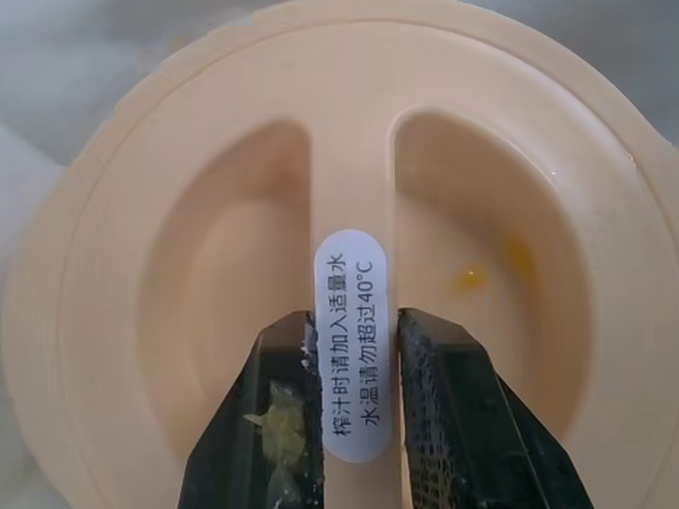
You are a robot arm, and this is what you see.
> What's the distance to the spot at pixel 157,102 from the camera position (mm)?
That's 120 mm.
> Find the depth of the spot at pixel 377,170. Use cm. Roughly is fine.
The spot at pixel 377,170 sits about 11 cm away.
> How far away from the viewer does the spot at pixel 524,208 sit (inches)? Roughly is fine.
5 in, roughly.
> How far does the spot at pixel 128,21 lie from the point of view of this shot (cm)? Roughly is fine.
Looks like 23 cm.
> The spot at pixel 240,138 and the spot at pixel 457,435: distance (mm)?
I get 76 mm.
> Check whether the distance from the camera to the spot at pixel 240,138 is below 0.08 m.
no
